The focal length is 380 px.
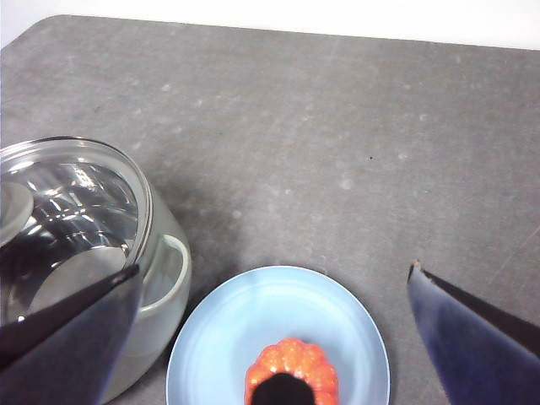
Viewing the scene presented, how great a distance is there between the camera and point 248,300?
0.400 meters

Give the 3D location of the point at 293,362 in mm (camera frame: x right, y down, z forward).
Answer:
(13, 132, 312)

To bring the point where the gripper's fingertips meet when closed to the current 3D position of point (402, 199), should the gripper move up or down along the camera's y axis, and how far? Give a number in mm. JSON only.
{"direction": "up", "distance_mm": 28}

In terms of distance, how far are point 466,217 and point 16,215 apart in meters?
0.443

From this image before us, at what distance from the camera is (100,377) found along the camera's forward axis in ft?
0.334

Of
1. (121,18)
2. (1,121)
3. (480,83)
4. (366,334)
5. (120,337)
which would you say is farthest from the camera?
(121,18)

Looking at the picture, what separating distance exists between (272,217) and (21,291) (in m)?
0.285

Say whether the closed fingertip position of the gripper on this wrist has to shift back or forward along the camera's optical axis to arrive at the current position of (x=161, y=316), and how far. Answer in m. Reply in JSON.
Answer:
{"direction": "forward", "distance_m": 0.197}

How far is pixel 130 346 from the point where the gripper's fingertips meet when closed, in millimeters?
231

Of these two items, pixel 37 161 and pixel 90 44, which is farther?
pixel 90 44

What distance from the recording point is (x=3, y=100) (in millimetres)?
680

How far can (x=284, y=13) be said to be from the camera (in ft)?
2.292

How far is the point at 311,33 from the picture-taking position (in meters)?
0.703

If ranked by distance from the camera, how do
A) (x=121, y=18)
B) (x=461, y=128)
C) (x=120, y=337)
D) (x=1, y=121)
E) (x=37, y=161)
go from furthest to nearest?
(x=121, y=18) > (x=1, y=121) > (x=461, y=128) > (x=37, y=161) > (x=120, y=337)

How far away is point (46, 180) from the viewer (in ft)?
1.305

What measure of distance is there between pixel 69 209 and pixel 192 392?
0.235 m

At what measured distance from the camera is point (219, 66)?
67.2 centimetres

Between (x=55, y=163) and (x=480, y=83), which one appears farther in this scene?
(x=480, y=83)

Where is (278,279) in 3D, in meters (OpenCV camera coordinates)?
(0.002, 0.083, 0.401)

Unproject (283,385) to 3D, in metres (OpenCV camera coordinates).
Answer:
(0.006, 0.146, 0.302)

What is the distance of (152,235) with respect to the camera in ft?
1.035

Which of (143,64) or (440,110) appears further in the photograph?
(143,64)

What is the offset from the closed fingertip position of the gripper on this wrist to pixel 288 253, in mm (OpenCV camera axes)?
(13, 34, 302)

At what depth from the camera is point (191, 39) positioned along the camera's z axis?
73.6 centimetres

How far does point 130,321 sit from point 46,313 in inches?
1.12

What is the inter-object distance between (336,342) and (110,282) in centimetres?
30.3

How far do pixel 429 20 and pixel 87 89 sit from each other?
594 millimetres
